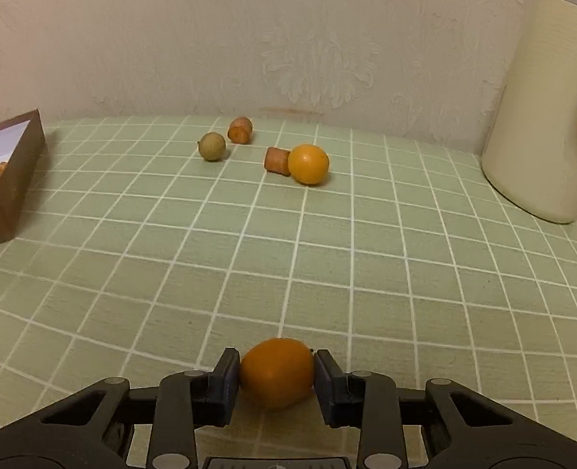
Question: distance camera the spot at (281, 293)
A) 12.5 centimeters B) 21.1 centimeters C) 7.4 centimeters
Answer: B

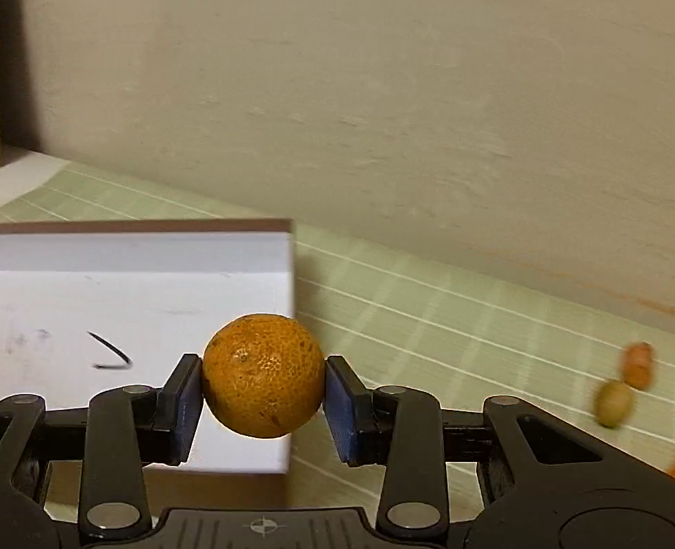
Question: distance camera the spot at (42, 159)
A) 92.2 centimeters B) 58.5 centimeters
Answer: B

